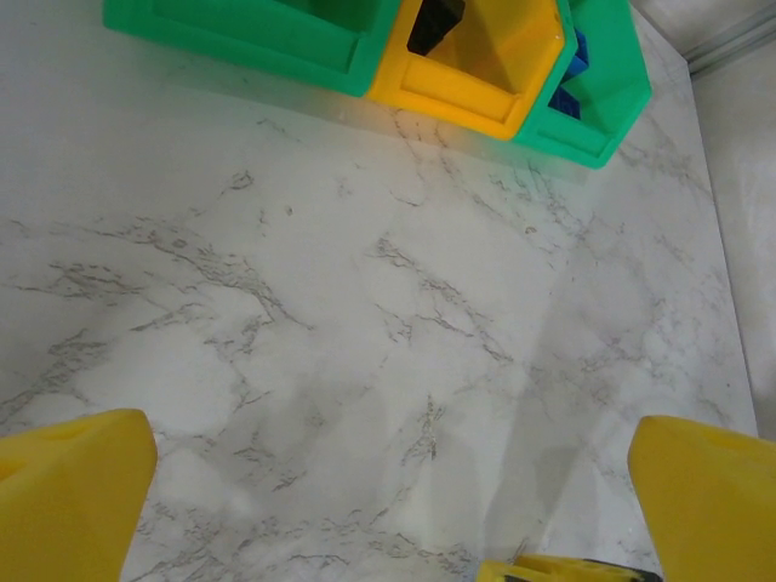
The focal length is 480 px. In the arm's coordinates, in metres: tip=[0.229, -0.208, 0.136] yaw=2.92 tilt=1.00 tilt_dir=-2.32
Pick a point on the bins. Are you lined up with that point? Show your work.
Bins: at (473, 79)
Going straight down, the gripper lands at: (196, 431)
Gap right in the image ≈ 0.116 m
Gap up in the image ≈ 0.199 m
Image right, in the arm's axes = (cos(yaw), sin(yaw)) = (cos(2.92), sin(2.92)) = (-0.976, 0.220)
Image up, in the arm's axes = (-sin(yaw), cos(yaw)) = (-0.220, -0.976)
Move = gap right × image right + gap up × image up = 0.116 × (-0.976, 0.220) + 0.199 × (-0.220, -0.976) = (-0.157, -0.169) m
New position = tip + move = (0.229, -0.208) + (-0.157, -0.169) = (0.072, -0.377) m
Length of the move = √((-0.157)² + (-0.169)²) = 0.231 m
Lined up (within 0.02 m)? 0.231 ≥ 0.02, so no
